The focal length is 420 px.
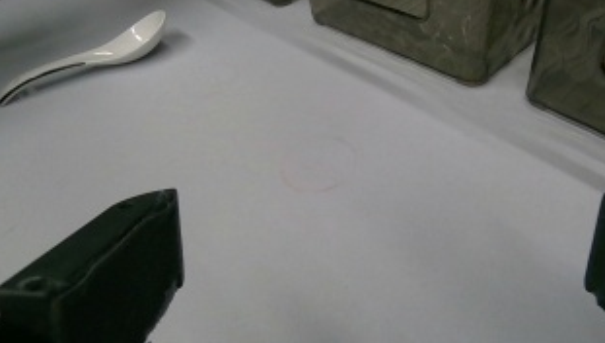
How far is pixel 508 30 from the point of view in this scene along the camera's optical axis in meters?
0.219

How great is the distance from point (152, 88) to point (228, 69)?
5.4cm

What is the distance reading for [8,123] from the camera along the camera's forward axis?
1.012 feet

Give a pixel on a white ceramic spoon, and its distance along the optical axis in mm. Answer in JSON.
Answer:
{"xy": [94, 55], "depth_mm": 332}

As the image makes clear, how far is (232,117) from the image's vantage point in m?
0.259

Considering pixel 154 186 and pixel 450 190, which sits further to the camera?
pixel 154 186

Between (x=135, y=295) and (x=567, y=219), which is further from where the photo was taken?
(x=567, y=219)

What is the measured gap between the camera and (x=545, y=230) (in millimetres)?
162

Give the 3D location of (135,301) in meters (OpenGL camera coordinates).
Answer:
(-0.028, -0.022, -0.075)

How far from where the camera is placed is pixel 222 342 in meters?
0.162

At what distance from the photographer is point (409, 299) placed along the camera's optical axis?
0.156 m

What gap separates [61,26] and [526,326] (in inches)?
17.63

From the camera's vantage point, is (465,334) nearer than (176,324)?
Yes

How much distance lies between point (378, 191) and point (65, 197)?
0.559ft

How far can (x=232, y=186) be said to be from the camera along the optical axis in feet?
0.719

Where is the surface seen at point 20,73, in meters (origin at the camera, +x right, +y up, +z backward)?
(-0.228, 0.080, -0.363)

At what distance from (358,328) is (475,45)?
155 millimetres

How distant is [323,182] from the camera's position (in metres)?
0.207
